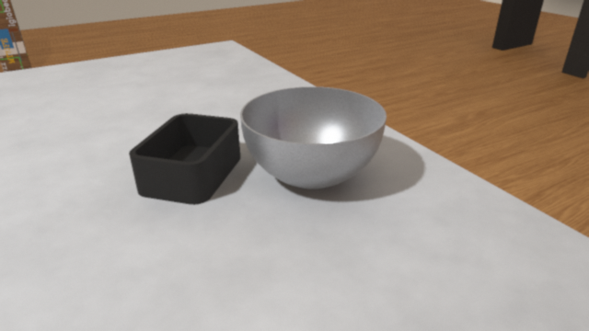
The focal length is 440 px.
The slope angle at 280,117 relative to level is 70°.
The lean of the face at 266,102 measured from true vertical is 3°.
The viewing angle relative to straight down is 60°.
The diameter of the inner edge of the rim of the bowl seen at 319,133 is 15 centimetres.
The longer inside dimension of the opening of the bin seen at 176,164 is 11 centimetres.
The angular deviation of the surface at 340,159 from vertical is 8°.
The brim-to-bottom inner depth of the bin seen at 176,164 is 4 centimetres.
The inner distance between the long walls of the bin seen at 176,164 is 7 centimetres.
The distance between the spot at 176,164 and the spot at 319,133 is 19 centimetres.
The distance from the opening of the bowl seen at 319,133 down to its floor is 8 centimetres.
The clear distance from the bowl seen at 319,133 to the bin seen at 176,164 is 2 centimetres.
